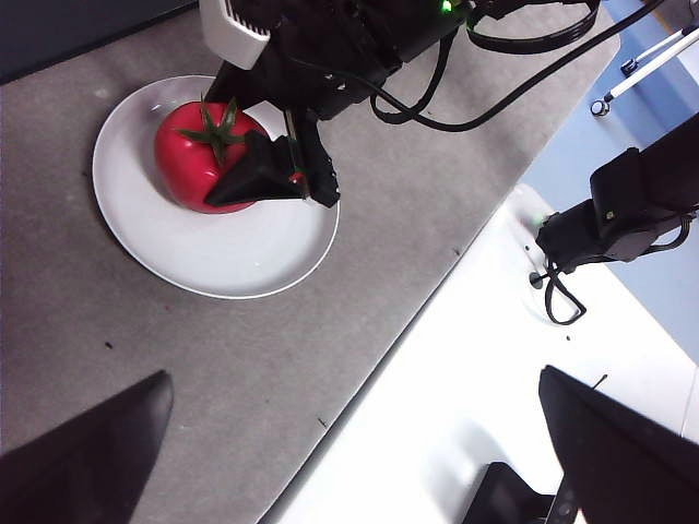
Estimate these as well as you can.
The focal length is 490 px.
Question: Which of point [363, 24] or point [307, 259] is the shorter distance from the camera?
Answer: Point [363, 24].

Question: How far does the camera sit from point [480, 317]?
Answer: 19.1 inches.

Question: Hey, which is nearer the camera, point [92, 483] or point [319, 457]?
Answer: Point [92, 483].

